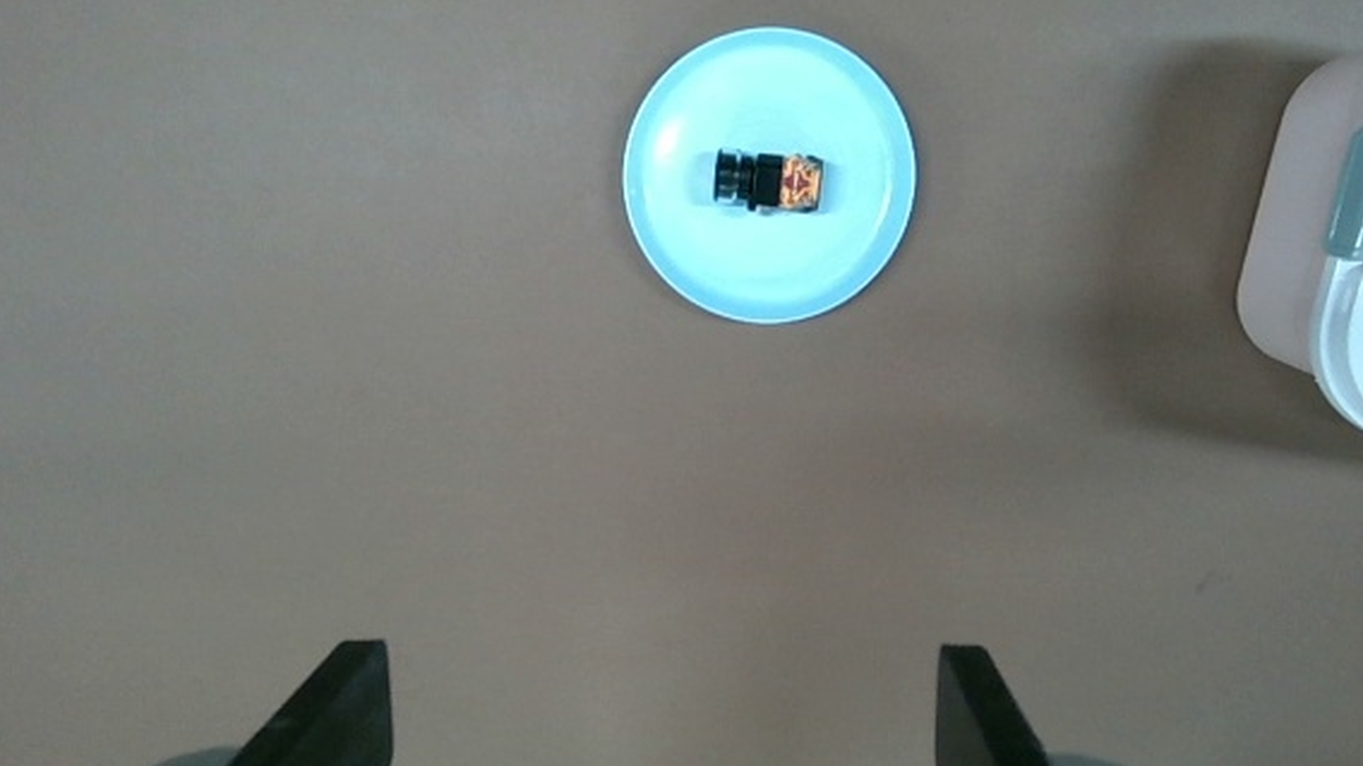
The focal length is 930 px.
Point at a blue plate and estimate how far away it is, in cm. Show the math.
Location: (769, 282)
Endpoints: (622, 175), (917, 175)
Apparent size = 917 - 622 = 295 px
Real size: about 18.9 cm
Depth = focal length * real size / apparent size = 930 * 18.9 / 295 = 59.6 cm
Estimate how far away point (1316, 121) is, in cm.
53.3
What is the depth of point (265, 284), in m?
0.634
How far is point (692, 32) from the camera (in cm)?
59.9
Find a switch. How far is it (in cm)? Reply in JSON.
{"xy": [769, 181], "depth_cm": 58.4}
